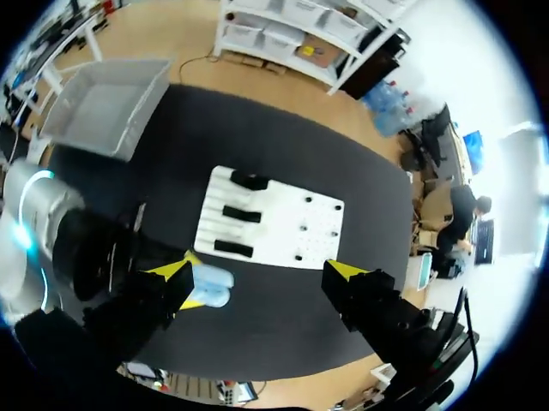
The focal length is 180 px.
[request] Quick check: the white stand board wider than 5 inches?
[reply] Yes.
[request] Report the depth value at the white stand board. Reply in plain English.
[reply] The camera is 13.9 inches from the white stand board.
